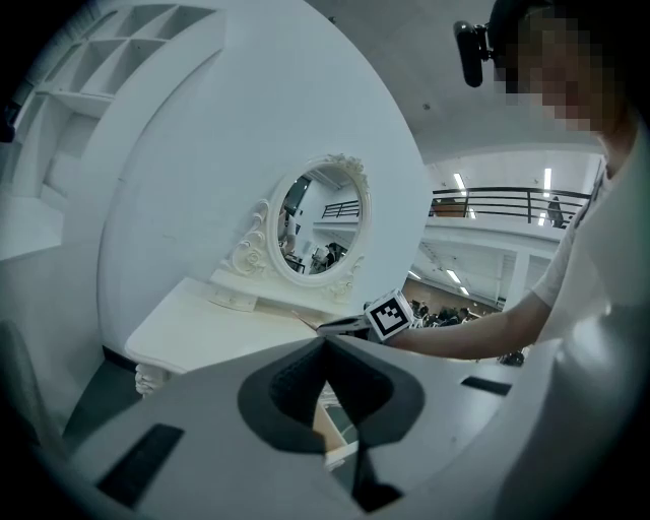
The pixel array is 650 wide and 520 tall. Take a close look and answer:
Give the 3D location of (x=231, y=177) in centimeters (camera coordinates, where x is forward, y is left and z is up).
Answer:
(55.3, 38.7, 36.0)

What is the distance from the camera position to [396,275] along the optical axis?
1132 millimetres

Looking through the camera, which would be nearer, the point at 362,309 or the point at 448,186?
the point at 362,309

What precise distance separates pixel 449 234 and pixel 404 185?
226.8cm

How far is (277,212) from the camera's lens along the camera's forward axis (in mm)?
621

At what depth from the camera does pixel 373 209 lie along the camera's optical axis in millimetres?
873

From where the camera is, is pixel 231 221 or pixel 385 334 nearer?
pixel 385 334

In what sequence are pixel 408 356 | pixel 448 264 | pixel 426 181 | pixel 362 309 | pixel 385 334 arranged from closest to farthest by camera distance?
pixel 408 356 < pixel 385 334 < pixel 362 309 < pixel 426 181 < pixel 448 264

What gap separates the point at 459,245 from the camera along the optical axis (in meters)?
2.36

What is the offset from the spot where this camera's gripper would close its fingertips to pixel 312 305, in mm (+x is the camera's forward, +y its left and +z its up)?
(573, 52, -146)

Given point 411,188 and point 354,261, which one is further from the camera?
point 411,188

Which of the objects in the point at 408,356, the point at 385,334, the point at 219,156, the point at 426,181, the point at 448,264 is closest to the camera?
the point at 408,356

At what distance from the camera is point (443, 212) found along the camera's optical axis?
9.121 feet

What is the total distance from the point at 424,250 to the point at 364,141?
3996mm

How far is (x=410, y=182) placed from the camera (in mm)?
1012

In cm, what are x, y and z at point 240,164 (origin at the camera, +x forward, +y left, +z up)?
(55.5, 35.3, 42.2)

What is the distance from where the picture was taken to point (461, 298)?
404.6 centimetres

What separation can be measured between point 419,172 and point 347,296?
1.18 m

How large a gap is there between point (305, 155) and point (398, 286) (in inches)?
44.79

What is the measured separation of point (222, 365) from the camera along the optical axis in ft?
0.20

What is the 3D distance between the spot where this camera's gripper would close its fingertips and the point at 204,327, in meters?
0.43

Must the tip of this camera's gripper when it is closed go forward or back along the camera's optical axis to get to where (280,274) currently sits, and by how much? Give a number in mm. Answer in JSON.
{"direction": "forward", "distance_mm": 576}

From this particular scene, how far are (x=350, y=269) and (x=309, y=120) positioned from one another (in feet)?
2.75

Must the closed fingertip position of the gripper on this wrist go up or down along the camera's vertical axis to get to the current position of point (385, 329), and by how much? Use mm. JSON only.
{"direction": "down", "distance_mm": 69}

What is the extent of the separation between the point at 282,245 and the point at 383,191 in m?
0.71

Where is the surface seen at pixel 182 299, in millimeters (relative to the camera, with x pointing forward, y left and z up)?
(396, 459, -124)

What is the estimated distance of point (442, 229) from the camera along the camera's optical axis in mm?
2526
